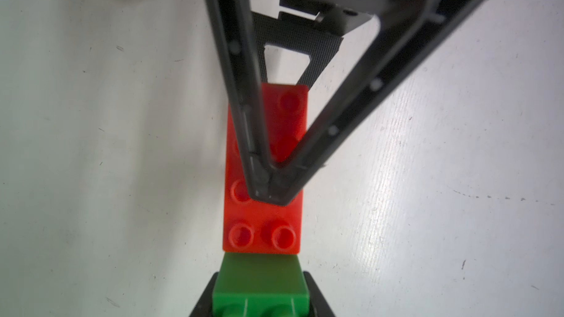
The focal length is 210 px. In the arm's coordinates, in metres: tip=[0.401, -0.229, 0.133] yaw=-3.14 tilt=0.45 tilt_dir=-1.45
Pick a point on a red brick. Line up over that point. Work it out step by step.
Red brick: at (263, 225)
Where the gripper would land: (263, 281)
Gap right in the picture ≈ 0.000 m
Gap up in the picture ≈ 0.027 m
Picture right, in the arm's axes = (cos(yaw), sin(yaw)) = (cos(-3.14), sin(-3.14)) = (-1.000, -0.002)
Picture up, in the arm's axes = (-sin(yaw), cos(yaw)) = (0.002, -1.000)
Move = gap right * picture right + gap up * picture up = 0.000 * (-1.000, -0.002) + 0.027 * (0.002, -1.000) = (0.000, -0.027) m
Target = tip + move = (0.401, -0.229) + (0.000, -0.027) = (0.401, -0.256) m
Distance to move = sqrt(0.000^2 + (-0.027)^2) = 0.027 m
Already lined up (within 0.02 m)? 0.027 >= 0.02, so no
